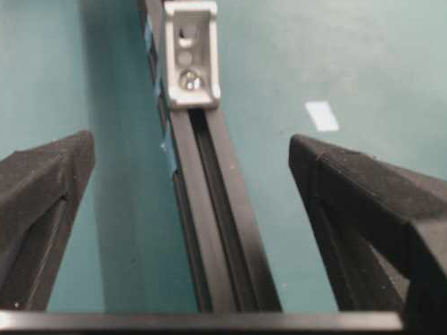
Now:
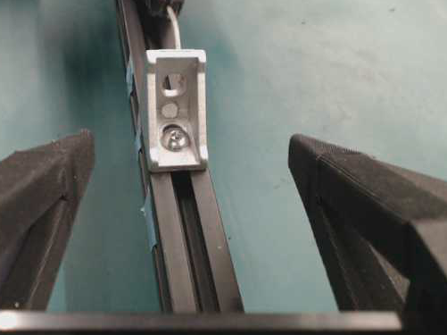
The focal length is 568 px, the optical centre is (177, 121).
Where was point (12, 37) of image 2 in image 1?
[38, 8]
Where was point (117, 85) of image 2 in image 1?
[135, 48]
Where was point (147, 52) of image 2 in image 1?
[165, 3]
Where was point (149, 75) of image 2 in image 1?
[167, 24]
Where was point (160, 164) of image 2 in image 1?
[178, 102]
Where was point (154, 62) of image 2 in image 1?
[171, 13]
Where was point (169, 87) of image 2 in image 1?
[184, 37]
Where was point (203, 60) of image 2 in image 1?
[215, 12]
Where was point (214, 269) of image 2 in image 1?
[227, 184]
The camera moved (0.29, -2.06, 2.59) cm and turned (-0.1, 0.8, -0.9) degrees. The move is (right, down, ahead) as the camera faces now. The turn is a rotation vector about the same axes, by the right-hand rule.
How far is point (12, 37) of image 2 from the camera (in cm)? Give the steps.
In image 1: (38, 8)
Lens distortion: small
Corrected for the turn = (38, 8) rotated by (0.1, -0.8, 0.9) degrees = (31, 4)
Parallax in y = 4 - 37 = -33 px
Pixels from centre = 4 - 121 = -117 px
Depth = (focal length × move down - pixels from centre × move ahead) / parallax = (568 × (-2.06) - (-117) × 2.59) / (-33) = (-1170.08 - (-303.03)) / (-33) = -867.05 / (-33) = 26.3 cm
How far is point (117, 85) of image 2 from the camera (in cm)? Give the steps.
In image 1: (135, 48)
Lens distortion: small
Corrected for the turn = (135, 48) rotated by (0.1, -0.8, 0.9) degrees = (128, 46)
Parallax in y = 46 - 85 = -39 px
Pixels from centre = 46 - 121 = -75 px
Depth = (focal length × move down - pixels from centre × move ahead) / parallax = (568 × (-2.06) - (-75) × 2.59) / (-39) = (-1170.08 - (-194.25)) / (-39) = -975.83 / (-39) = 25.0 cm
